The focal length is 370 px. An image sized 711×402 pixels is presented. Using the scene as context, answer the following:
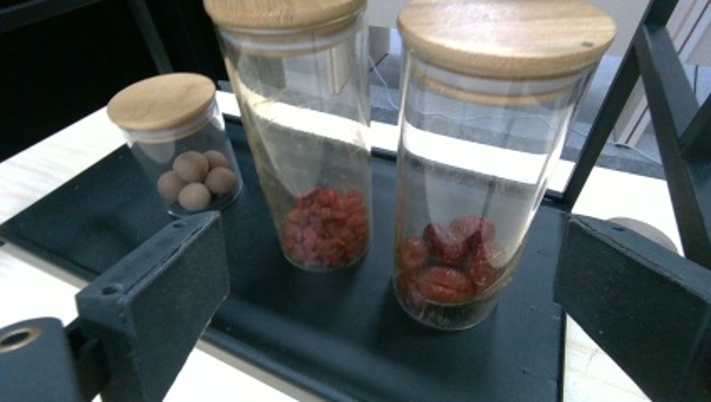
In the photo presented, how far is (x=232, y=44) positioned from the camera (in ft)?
0.469

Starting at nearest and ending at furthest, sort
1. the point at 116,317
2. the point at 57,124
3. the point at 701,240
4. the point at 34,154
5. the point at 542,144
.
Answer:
the point at 116,317, the point at 701,240, the point at 542,144, the point at 34,154, the point at 57,124

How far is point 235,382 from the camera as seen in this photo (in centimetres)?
19.8

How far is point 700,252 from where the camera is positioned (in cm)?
8.8

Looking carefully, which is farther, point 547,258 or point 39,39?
point 39,39

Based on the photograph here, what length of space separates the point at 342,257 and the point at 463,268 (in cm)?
8.6

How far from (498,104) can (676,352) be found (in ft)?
0.245

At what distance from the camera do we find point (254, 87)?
154 millimetres

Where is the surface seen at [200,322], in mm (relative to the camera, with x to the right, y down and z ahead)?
(-35, 27, 81)

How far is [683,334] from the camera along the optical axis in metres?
0.062

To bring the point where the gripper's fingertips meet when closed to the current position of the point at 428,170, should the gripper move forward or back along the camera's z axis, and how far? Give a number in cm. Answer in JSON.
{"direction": "forward", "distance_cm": 2.8}

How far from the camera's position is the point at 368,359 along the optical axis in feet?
0.646

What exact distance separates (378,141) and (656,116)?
235 millimetres

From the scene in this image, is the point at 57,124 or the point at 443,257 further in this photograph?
the point at 57,124

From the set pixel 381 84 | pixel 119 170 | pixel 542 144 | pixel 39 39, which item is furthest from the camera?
pixel 381 84

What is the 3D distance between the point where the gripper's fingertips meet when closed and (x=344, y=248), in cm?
12.0

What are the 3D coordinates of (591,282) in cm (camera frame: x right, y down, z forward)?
(5.4, 1.8, 8.2)

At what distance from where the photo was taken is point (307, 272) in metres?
0.240

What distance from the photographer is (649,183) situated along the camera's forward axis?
0.305m

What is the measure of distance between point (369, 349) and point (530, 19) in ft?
0.561

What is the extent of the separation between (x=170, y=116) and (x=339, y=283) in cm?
14.7

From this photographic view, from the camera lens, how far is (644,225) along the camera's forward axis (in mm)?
271

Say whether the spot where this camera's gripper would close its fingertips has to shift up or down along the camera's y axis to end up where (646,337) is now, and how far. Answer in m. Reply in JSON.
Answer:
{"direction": "down", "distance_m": 0.019}

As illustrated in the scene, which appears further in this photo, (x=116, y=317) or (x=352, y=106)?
(x=352, y=106)

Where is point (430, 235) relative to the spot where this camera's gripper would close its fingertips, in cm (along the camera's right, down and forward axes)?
(2.5, 0.9, 5.1)

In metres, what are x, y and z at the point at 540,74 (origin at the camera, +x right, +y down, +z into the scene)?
(0.051, -0.035, 0.100)
